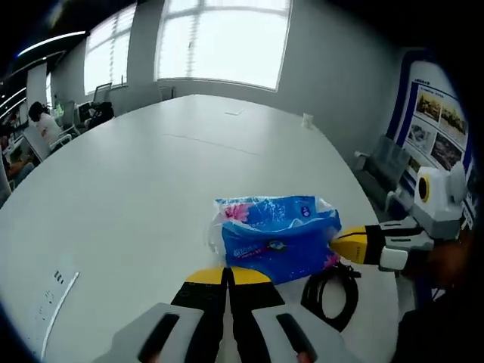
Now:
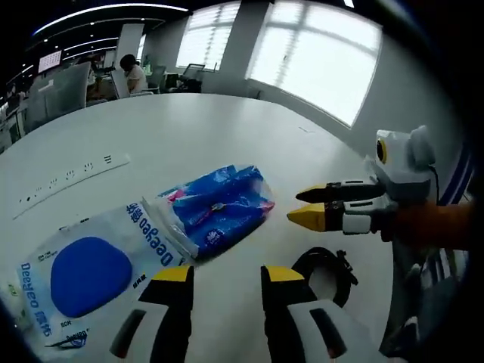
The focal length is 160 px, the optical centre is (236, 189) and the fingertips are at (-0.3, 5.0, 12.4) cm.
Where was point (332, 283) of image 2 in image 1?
[341, 295]
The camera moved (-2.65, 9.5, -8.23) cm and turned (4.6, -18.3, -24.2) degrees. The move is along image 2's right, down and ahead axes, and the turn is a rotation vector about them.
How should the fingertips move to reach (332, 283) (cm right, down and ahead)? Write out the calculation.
Same point in image 1: (341, 295)
Lens distortion: too large to triangulate
Depth ≈ 15.6 cm
Right of the camera ≈ 12.7 cm
Down from the camera ≈ 12.5 cm
From the fingertips = (right, down, depth) - fingertips = (12.7, 12.5, 15.6) - (-0.3, 5.0, 12.4) = (13.0, 7.5, 3.2) cm
Would closing now pinch that exact spot? no
